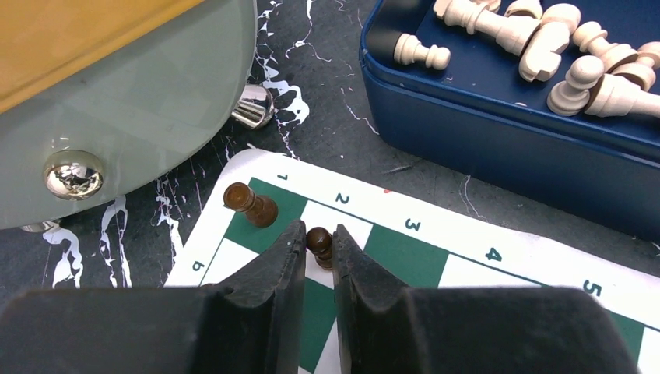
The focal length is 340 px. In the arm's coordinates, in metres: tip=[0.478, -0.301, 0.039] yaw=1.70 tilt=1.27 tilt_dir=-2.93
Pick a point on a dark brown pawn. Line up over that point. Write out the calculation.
Dark brown pawn: at (251, 204)
Where the gripper would land: (318, 230)
Offset right in the picture ≈ -0.031 m
Offset up in the picture ≈ 0.013 m
Picture right, in the arm's axes = (cos(yaw), sin(yaw)) = (cos(1.70), sin(1.70)) = (-0.129, 0.992)
Picture up, in the arm's axes = (-sin(yaw), cos(yaw)) = (-0.992, -0.129)
Move = offset right × picture right + offset up × picture up = -0.031 × (-0.129, 0.992) + 0.013 × (-0.992, -0.129) = (-0.009, -0.032) m
New position = tip + move = (0.478, -0.301) + (-0.009, -0.032) = (0.469, -0.333) m
Distance to move = √((-0.009)² + (-0.032)²) = 0.033 m
Already lined up (within 0.02 m)? 0.033 ≥ 0.02, so no
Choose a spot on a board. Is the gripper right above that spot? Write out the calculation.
Board: at (443, 249)
Where the gripper would land: (318, 230)
Offset right in the picture ≈ 0.054 m
Offset up in the picture ≈ -0.007 m
Picture right, in the arm's axes = (cos(yaw), sin(yaw)) = (cos(1.70), sin(1.70)) = (-0.129, 0.992)
Picture up, in the arm's axes = (-sin(yaw), cos(yaw)) = (-0.992, -0.129)
Move = offset right × picture right + offset up × picture up = 0.054 × (-0.129, 0.992) + (-0.007) × (-0.992, -0.129) = (0.000, 0.054) m
New position = tip + move = (0.478, -0.301) + (0.000, 0.054) = (0.478, -0.247) m
Distance to move = √(0.000² + 0.054²) = 0.054 m
Lined up (within 0.02 m)? 0.054 ≥ 0.02, so no
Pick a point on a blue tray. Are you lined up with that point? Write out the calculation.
Blue tray: at (578, 161)
Where the gripper would land: (318, 230)
Offset right in the picture ≈ 0.097 m
Offset up in the picture ≈ 0.012 m
Picture right, in the arm's axes = (cos(yaw), sin(yaw)) = (cos(1.70), sin(1.70)) = (-0.129, 0.992)
Picture up, in the arm's axes = (-sin(yaw), cos(yaw)) = (-0.992, -0.129)
Move = offset right × picture right + offset up × picture up = 0.097 × (-0.129, 0.992) + 0.012 × (-0.992, -0.129) = (-0.024, 0.095) m
New position = tip + move = (0.478, -0.301) + (-0.024, 0.095) = (0.454, -0.206) m
Distance to move = √((-0.024)² + 0.095²) = 0.098 m
Lined up (within 0.02 m)? 0.098 ≥ 0.02, so no
